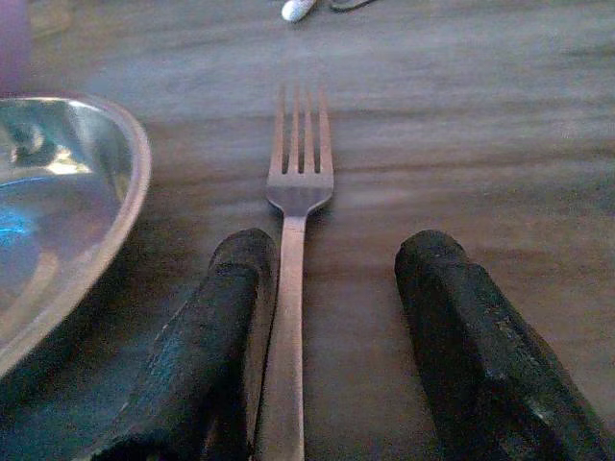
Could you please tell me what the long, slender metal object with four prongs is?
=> It is a fork.
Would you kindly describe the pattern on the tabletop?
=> The tabletop has a streaky, wood-grain-like pattern.
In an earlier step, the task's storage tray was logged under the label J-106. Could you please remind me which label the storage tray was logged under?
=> The storage tray was logged under the label J-106.
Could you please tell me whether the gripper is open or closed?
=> The gripper is open, with a gap between its two fingers.
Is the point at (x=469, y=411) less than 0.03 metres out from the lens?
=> No.
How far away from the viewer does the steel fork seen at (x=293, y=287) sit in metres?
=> Approximately 0.097 metres.
